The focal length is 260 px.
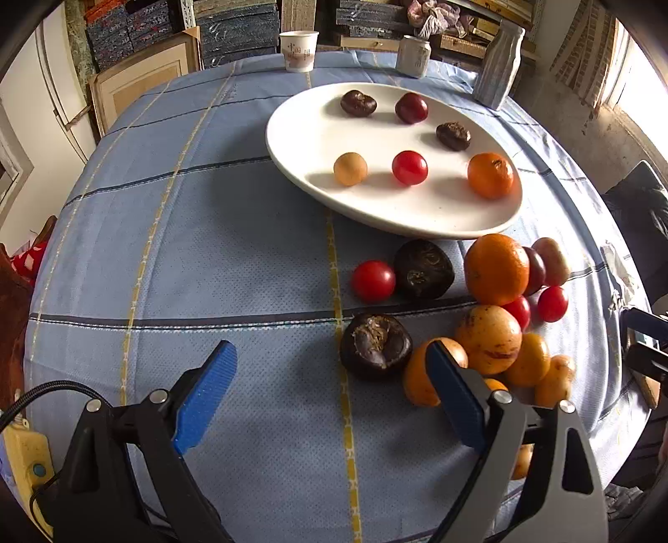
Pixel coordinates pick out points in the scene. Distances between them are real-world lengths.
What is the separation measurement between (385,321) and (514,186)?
193 mm

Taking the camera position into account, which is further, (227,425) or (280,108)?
(280,108)

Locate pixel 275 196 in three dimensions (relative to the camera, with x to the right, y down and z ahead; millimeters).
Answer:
(-46, -67, 207)

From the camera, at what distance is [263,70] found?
0.380 metres

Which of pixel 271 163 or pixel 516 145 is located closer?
pixel 271 163

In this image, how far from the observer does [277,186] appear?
8.35 inches

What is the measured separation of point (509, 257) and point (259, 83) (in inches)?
17.61

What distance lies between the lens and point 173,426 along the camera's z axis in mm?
61

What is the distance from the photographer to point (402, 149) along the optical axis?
0.236 metres

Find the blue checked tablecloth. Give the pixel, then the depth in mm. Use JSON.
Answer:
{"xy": [208, 259], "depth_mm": 177}

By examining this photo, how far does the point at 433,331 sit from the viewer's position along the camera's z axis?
15.9 cm

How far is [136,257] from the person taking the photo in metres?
0.175

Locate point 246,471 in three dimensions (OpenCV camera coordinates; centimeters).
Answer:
(-5.0, 11.6, 11.3)

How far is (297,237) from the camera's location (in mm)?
188

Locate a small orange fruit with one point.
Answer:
(422, 376)

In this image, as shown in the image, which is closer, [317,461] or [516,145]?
[317,461]

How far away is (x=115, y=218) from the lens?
0.192m

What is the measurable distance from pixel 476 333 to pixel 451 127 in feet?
0.764

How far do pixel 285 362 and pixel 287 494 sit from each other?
0.085 m
